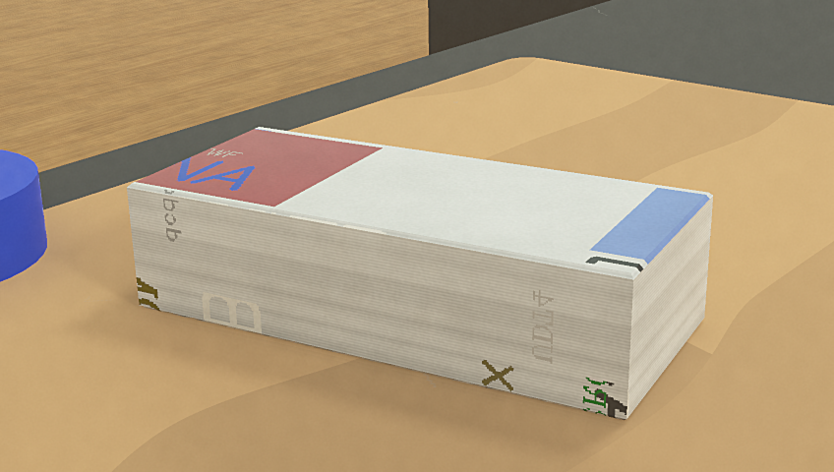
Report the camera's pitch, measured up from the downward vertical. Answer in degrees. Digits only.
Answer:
69
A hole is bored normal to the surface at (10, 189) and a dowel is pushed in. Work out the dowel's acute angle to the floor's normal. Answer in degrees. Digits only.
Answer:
1
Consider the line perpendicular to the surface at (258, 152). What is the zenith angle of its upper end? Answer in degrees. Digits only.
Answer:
0
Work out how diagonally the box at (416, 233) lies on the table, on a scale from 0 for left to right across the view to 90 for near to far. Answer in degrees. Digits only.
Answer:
28
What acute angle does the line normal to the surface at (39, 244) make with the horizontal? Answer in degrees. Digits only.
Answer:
0
